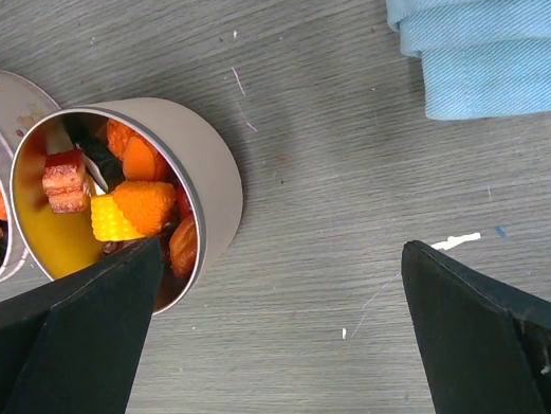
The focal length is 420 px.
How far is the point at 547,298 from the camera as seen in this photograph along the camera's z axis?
226mm

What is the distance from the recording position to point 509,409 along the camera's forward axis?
0.077 metres

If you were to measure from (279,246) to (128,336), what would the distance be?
15.1cm

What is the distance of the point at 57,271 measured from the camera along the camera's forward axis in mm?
241

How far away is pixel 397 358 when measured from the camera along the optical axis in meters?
0.268

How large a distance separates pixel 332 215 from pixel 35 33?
0.220m

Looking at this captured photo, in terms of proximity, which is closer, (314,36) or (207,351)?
(314,36)

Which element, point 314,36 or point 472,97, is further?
point 314,36

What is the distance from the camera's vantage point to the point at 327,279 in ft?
0.861

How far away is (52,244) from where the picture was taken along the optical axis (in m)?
0.244

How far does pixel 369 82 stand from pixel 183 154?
103 millimetres

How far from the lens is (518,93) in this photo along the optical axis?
170 mm

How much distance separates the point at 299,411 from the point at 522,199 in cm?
21.3

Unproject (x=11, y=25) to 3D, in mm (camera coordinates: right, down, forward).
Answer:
(-170, -117, 267)

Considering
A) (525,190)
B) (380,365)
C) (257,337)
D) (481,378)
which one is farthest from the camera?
(257,337)

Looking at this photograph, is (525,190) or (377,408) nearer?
(525,190)

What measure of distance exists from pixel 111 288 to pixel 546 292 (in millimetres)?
227

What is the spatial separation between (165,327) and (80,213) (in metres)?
0.111

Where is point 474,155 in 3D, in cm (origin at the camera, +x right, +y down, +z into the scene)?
(10.4, -2.7, 21.3)

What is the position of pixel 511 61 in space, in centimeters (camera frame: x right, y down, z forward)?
(9.8, -6.0, 16.7)

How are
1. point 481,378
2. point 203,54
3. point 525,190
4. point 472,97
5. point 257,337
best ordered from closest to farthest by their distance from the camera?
point 481,378
point 472,97
point 525,190
point 203,54
point 257,337

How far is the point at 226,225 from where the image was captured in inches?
9.00

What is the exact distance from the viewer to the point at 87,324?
98 millimetres
